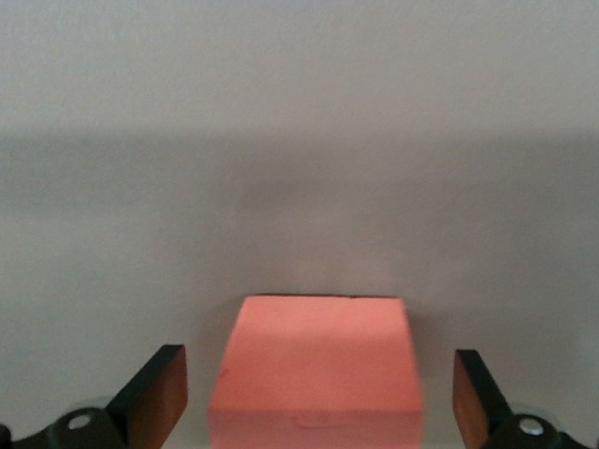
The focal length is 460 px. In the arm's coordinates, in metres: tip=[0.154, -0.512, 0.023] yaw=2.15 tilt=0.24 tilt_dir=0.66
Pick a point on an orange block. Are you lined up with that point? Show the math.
Orange block: at (318, 382)
Spot straight below the gripper: (320, 371)
Offset right in the image: about 0.000 m
Offset up in the image: about 0.012 m (as if seen from straight overhead; perspective puts the point's pixel below the landing spot)
Image right, in the arm's axes = (cos(yaw), sin(yaw)) = (cos(2.15), sin(2.15)) = (-0.547, 0.837)
Image up, in the arm's axes = (-sin(yaw), cos(yaw)) = (-0.837, -0.547)
Move = offset right * image right + offset up * image up = 0.000 * (-0.547, 0.837) + 0.012 * (-0.837, -0.547) = (-0.010, -0.007) m
Goal = tip + move = (0.154, -0.512) + (-0.010, -0.007) = (0.144, -0.519) m
Length of the move = sqrt((-0.010)^2 + (-0.007)^2) = 0.012 m
Lined up (within 0.02 m)? 0.012 < 0.02, so yes
